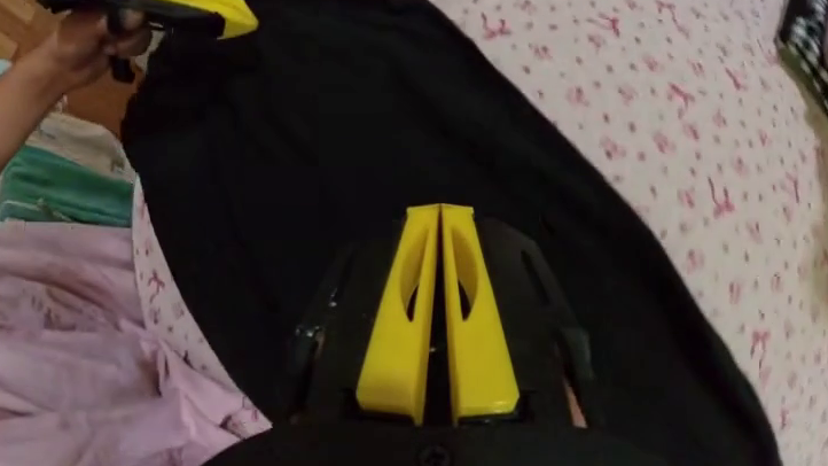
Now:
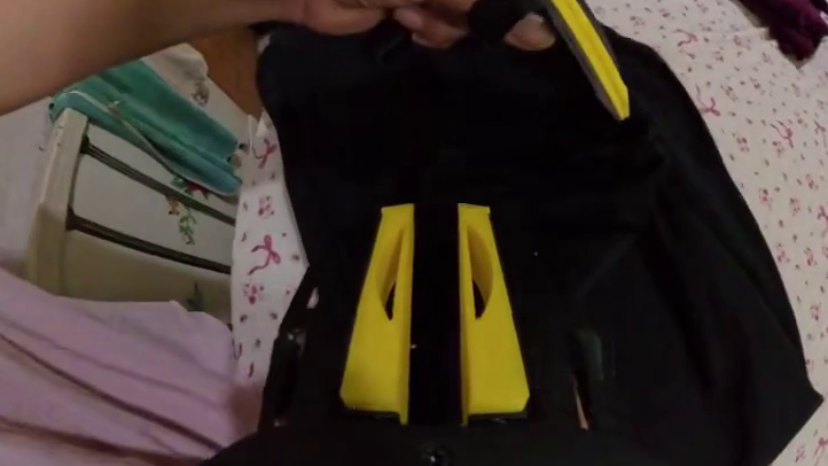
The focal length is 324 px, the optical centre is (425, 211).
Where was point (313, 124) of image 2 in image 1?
[163, 171]
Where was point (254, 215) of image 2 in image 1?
[143, 255]
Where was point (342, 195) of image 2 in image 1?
[187, 221]
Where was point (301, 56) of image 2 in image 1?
[148, 117]
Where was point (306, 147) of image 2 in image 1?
[161, 191]
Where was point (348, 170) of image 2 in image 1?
[188, 200]
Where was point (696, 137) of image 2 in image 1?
[474, 65]
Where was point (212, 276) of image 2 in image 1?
hidden
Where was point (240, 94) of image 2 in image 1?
hidden
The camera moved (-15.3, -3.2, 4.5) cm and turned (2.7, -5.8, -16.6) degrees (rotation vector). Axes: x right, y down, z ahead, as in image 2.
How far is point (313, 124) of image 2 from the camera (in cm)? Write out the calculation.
Match in image 1: (163, 171)
Lens distortion: too large to triangulate
Estimated depth ≈ 31.6 cm
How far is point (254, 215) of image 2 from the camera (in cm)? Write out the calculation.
Match in image 1: (143, 255)
Lens distortion: too large to triangulate
Estimated depth ≈ 31.0 cm
